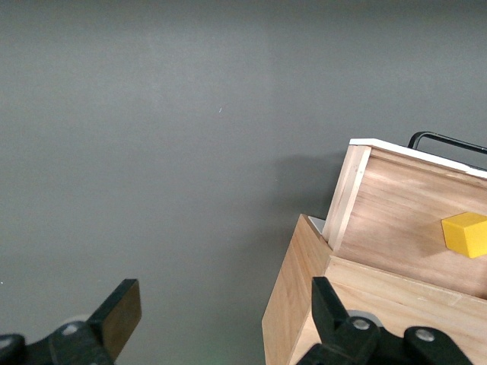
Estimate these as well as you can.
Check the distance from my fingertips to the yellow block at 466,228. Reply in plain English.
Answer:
The gap is 40.7 centimeters.
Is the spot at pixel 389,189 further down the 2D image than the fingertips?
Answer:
No.
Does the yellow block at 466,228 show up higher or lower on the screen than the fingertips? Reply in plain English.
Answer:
In the picture, the yellow block at 466,228 appears higher than the fingertips.
